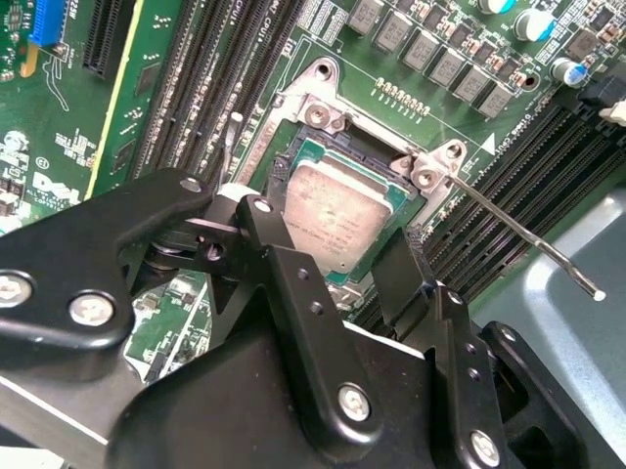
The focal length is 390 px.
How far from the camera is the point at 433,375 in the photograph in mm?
90

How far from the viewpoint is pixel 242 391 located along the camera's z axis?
0.065 metres

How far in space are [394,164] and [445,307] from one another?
0.059m

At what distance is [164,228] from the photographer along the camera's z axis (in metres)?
0.096

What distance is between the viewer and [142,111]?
13.1 cm

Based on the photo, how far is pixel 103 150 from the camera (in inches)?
4.61

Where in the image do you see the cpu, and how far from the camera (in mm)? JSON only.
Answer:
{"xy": [339, 216], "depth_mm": 153}

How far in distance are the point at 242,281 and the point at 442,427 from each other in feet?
0.191

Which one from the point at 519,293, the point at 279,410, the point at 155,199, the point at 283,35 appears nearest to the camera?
the point at 279,410

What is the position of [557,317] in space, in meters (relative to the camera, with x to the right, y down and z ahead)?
(0.097, 0.034, 0.152)

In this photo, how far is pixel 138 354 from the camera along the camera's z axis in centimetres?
21.9

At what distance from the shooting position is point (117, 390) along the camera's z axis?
2.40 inches

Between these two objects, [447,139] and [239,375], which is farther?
[447,139]

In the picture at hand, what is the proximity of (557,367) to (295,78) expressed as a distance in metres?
0.140

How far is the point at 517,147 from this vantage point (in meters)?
0.142

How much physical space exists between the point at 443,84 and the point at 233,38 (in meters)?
0.070

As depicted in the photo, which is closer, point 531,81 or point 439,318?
point 439,318

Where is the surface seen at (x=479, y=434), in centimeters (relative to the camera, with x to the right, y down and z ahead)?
(3.1, 3.8, 7.1)
